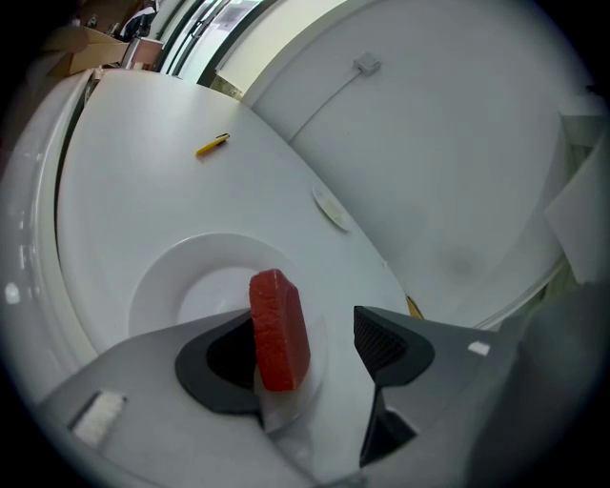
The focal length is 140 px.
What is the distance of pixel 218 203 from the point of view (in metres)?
0.149

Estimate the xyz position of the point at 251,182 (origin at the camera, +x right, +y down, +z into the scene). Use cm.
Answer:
(-9.0, -9.3, 21.3)

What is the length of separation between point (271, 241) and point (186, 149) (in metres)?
0.186

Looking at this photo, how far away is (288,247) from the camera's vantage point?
19.2 centimetres

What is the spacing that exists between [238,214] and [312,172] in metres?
0.424

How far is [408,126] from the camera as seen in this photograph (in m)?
0.412

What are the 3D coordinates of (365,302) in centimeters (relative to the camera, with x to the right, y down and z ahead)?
(10.9, 11.8, 24.6)

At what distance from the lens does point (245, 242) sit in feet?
0.451

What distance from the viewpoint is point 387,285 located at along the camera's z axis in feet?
1.319

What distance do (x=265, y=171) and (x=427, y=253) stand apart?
2.592ft

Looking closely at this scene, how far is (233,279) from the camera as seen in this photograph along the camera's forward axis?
12.1cm

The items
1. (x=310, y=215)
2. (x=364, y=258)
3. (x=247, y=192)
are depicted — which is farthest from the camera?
(x=364, y=258)

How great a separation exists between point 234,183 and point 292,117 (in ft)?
1.920

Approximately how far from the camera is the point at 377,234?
645 millimetres

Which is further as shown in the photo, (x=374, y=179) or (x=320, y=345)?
(x=374, y=179)

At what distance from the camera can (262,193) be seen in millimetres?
218

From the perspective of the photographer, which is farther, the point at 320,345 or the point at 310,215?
the point at 310,215
